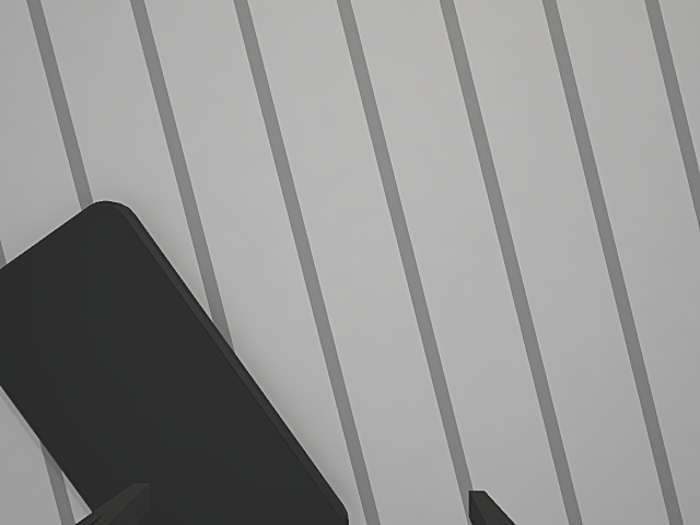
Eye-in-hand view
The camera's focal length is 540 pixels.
Check whether the distance from the camera to the surface at (470, 469) exceeds 9 centimeters. True or false?
=> True
Check whether the distance from the camera to the surface at (469, 154) exceeds 8 centimeters. True or false?
=> True
Check whether the distance from the camera to the phone at pixel (144, 384) exceeds 40 centimeters. True or false?
=> False
Check whether the distance from the camera to the surface at (640, 341) exceeds 10 centimeters. True or false?
=> True
Check whether the distance from the camera to the surface at (132, 209) exceeds 8.2 centimeters. True or false?
=> True
Check whether the distance from the camera to the surface at (172, 249) exceeds 37 centimeters. True or false?
=> False
